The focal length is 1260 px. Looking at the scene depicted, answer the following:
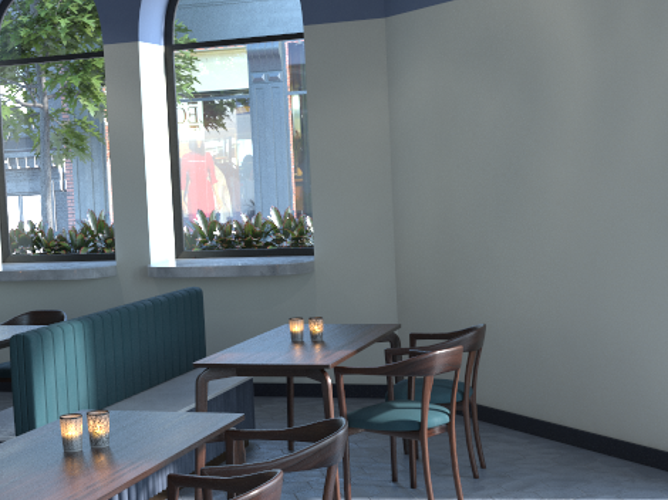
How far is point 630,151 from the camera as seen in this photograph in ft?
22.4

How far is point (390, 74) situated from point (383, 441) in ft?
8.70

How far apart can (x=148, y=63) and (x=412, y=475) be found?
4.38 m

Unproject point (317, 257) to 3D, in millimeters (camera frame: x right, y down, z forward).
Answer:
(-122, 57, 9124)

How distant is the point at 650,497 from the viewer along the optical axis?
623cm

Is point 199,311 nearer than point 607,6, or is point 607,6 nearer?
point 607,6

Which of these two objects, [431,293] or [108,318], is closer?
[108,318]

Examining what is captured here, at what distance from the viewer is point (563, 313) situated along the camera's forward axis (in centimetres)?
740

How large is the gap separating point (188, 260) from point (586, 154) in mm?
3637

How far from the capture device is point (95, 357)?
21.4 feet

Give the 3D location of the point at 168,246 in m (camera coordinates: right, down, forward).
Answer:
(-1.30, -0.03, 9.82)

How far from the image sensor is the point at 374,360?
9063 millimetres

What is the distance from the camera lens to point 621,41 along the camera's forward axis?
683 cm

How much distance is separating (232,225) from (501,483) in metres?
3.89

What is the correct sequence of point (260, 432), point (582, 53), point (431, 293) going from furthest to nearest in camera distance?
point (431, 293), point (582, 53), point (260, 432)

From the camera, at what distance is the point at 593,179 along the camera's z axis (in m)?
7.10

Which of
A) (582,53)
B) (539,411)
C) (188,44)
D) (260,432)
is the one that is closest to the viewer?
(260,432)

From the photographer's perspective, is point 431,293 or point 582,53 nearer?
point 582,53

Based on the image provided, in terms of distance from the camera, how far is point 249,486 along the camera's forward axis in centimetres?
384

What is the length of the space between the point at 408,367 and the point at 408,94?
3186mm

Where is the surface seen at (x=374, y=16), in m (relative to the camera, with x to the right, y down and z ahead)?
(0.28, -1.63, 8.88)

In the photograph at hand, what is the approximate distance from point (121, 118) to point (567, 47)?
3686 mm

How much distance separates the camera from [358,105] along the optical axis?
29.4 ft
